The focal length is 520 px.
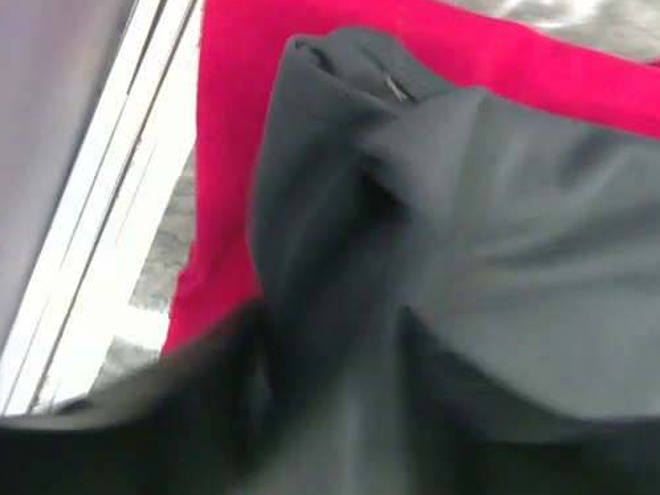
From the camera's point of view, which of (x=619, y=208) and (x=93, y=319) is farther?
(x=93, y=319)

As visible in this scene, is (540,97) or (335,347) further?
(540,97)

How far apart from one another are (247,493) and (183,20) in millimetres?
188

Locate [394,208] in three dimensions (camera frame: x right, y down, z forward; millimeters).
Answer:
(19, -11, 152)

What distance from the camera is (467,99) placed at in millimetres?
170

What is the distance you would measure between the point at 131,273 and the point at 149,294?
0.48 inches

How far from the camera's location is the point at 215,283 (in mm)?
214

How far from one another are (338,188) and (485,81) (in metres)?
0.093

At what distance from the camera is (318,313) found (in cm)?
14.7

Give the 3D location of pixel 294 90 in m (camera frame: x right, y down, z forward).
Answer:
(-0.011, -0.048, 0.160)

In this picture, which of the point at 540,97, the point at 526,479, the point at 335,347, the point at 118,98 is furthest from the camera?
the point at 118,98

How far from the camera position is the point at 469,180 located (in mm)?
185

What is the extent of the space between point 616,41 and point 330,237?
18.4 centimetres

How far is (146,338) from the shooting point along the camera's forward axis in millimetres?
241

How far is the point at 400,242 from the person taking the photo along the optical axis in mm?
151

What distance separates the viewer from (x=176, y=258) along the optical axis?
0.773 ft

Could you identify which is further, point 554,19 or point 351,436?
point 554,19

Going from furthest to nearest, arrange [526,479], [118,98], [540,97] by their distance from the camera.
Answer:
[118,98], [540,97], [526,479]

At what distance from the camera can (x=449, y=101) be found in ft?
0.542

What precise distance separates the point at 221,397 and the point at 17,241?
0.151 meters

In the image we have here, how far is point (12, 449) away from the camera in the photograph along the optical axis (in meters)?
0.055

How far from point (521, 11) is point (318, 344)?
7.15 inches

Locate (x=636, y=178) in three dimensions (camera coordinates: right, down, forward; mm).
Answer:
(125, -28, 207)
